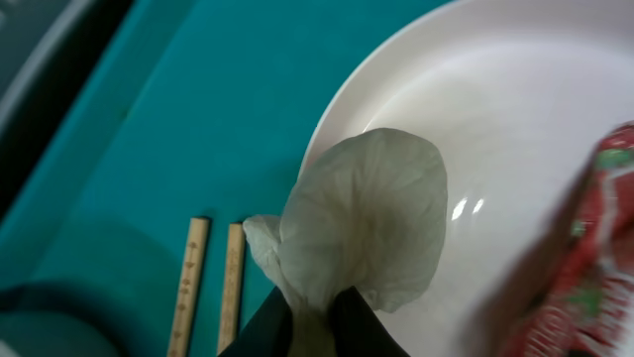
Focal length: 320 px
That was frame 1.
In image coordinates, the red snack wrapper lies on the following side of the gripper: right.
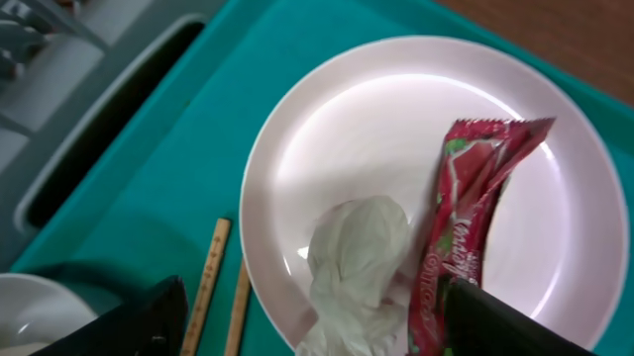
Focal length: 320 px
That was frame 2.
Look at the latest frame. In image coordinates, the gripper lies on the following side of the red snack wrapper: left.
